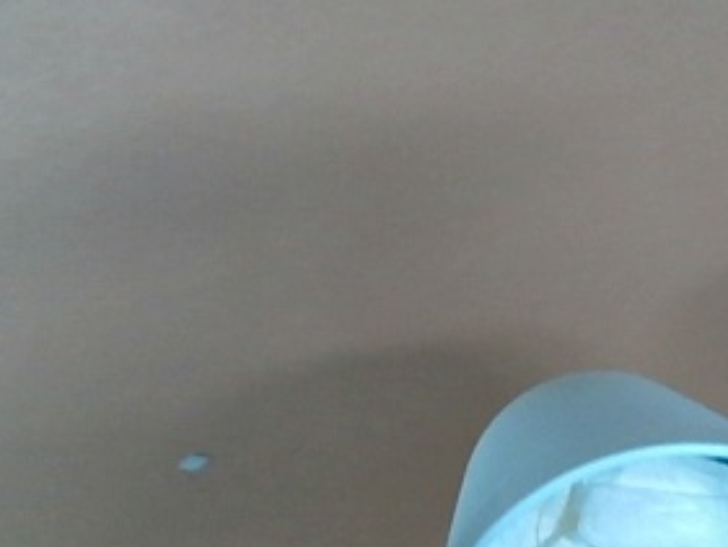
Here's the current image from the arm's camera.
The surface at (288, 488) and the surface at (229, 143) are 11.0 cm apart.
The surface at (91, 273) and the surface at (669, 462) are 18.9 cm apart.
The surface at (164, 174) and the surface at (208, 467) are 9.4 cm apart.
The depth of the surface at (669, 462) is 19.2 cm.
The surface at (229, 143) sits 29.1 cm from the camera.
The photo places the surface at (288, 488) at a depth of 32.3 cm.
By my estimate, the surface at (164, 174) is 29.8 cm from the camera.
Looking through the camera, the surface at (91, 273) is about 31.3 cm away.
